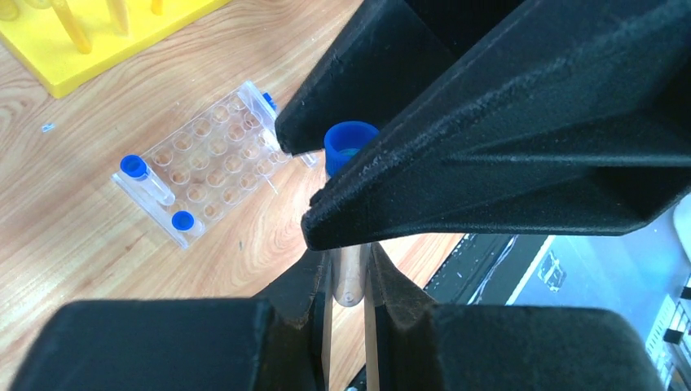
Quick sanity check: is the blue cap near (349,136) closer than 5 inches to the end effector tips?
Yes.
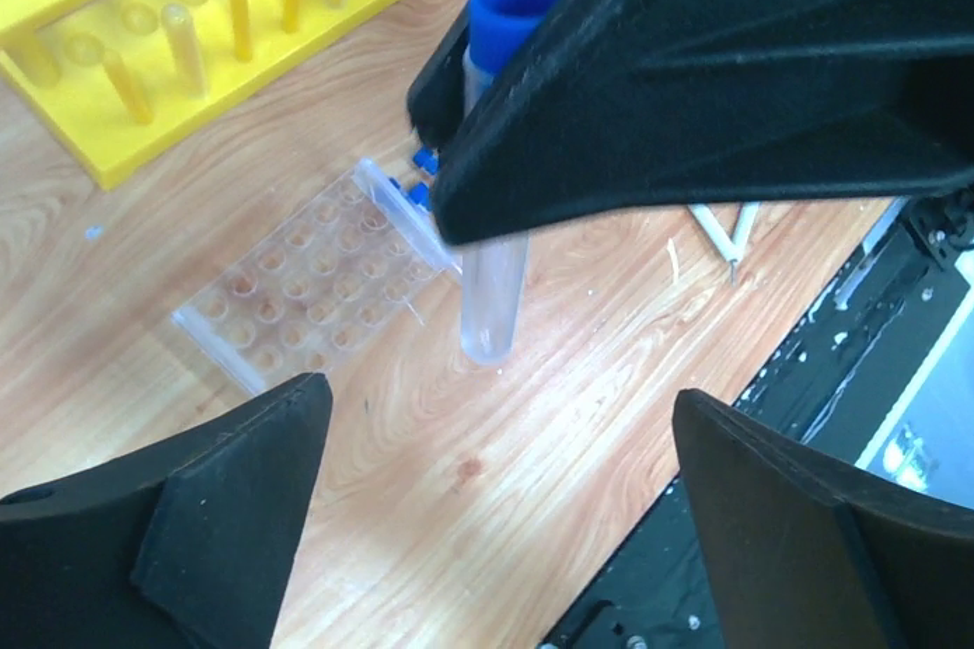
Quick sanity check: is the yellow holed block near (95,136) closer than 5.9 inches to the end effector tips?
No.
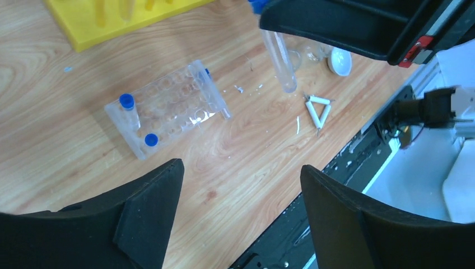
Quick sanity check: is the blue cap near (150,137) closer than 4 inches to the end effector tips?
No.
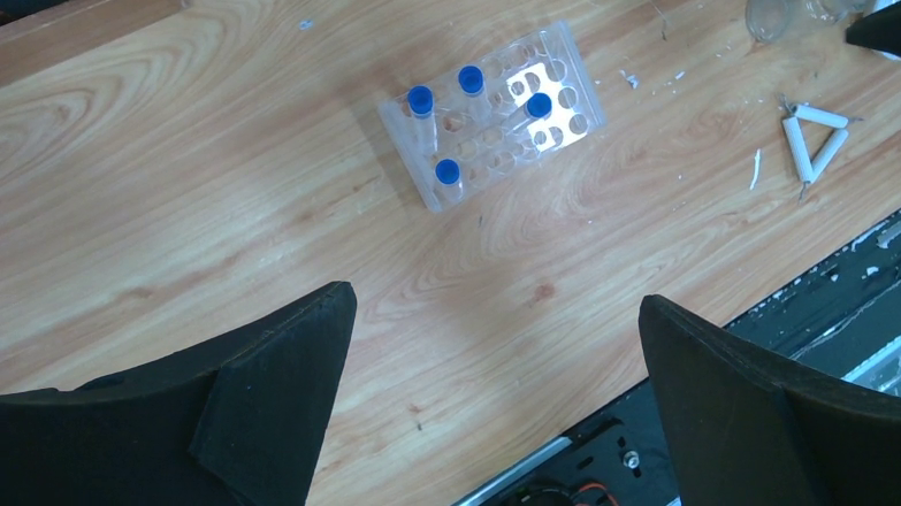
Quick sanity check: is the blue cap near (449,169) closer than 8 inches to the end effector tips?
Yes.
